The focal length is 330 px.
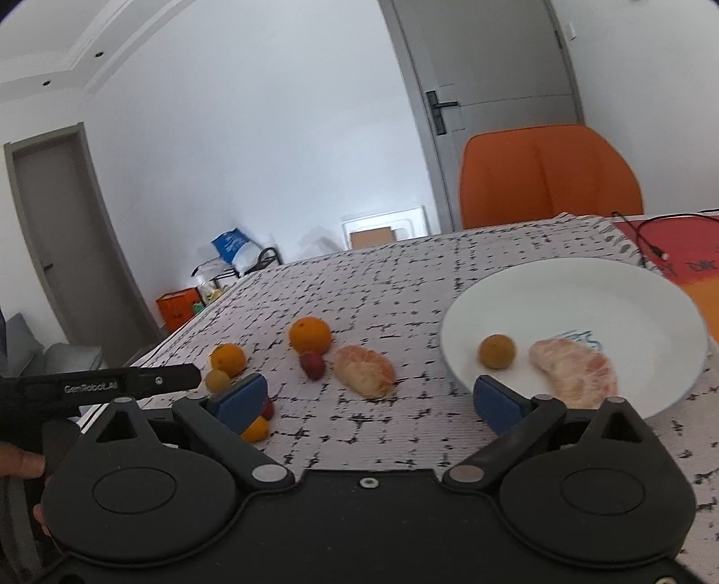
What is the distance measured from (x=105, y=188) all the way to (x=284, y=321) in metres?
2.94

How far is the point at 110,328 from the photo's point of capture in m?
2.06

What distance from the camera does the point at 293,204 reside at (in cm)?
189.1

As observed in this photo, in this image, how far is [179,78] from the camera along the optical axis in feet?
5.29

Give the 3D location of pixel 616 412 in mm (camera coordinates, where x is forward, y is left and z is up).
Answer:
(68, -66, -31)

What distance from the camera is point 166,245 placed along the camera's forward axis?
224.6cm

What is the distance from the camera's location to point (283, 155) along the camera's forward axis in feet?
5.78

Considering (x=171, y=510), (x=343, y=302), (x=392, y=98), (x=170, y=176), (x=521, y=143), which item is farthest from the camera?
(x=170, y=176)

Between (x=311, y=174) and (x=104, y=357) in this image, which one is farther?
(x=104, y=357)

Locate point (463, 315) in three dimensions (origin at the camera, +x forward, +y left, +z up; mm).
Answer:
(259, -74, -15)

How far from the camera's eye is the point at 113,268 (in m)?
2.12

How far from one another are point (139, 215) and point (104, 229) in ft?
1.07

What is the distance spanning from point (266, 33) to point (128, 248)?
6.566 feet

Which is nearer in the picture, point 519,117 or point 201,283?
point 519,117

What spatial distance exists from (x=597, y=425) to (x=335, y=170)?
6.041ft

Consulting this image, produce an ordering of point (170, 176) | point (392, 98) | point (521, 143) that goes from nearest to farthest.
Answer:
point (521, 143) → point (392, 98) → point (170, 176)

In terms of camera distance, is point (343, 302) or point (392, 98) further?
point (392, 98)

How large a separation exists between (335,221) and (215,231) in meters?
0.89

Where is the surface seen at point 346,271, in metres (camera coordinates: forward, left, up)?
(0.511, 0.036, 0.039)

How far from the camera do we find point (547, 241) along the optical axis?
404mm

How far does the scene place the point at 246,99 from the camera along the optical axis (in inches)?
64.34

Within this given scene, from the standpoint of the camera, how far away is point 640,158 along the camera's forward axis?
0.86 m

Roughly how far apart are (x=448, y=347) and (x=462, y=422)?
51mm
